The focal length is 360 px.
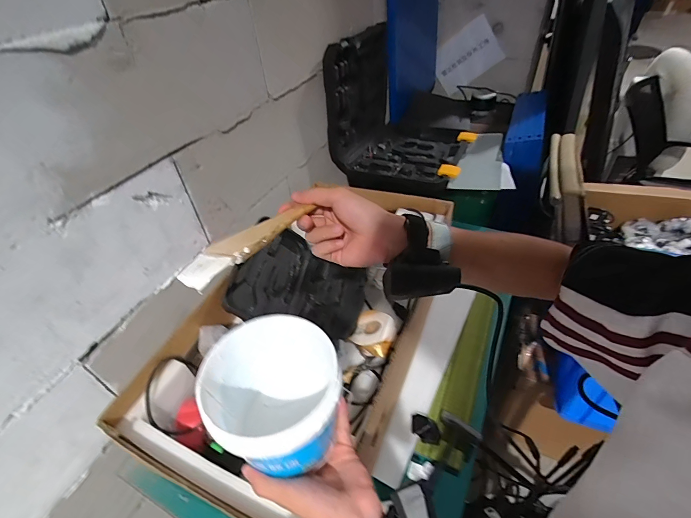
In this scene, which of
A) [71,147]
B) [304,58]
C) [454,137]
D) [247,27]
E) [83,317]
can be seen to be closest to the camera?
[71,147]

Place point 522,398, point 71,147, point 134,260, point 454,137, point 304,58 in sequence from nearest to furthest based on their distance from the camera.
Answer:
point 71,147 < point 134,260 < point 304,58 < point 522,398 < point 454,137

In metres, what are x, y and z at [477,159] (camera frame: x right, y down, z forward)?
(0.443, -0.334, 1.192)

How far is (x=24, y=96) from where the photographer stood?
424 millimetres

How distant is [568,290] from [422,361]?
1.535 feet

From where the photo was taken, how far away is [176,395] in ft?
2.009

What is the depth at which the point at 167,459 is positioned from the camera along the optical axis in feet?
1.661

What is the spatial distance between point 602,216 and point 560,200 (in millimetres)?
410

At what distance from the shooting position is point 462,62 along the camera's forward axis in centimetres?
184.4

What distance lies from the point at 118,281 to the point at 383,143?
99.6 centimetres

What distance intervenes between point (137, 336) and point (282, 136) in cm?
55.5

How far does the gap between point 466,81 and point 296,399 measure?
2.028m

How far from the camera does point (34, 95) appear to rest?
1.418ft

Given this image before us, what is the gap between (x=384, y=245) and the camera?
0.364 m

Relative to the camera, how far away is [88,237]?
1.730ft

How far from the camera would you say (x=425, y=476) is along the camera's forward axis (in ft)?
1.989

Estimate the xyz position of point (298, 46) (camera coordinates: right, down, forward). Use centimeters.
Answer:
(-11.6, -52.4, 88.0)

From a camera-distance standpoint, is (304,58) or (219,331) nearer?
(219,331)

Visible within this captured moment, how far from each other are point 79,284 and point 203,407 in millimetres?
374

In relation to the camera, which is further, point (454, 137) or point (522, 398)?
point (454, 137)

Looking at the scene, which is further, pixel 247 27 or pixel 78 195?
pixel 247 27

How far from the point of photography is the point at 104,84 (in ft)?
1.641

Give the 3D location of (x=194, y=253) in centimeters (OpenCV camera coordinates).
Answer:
(-30.2, -1.1, 71.3)
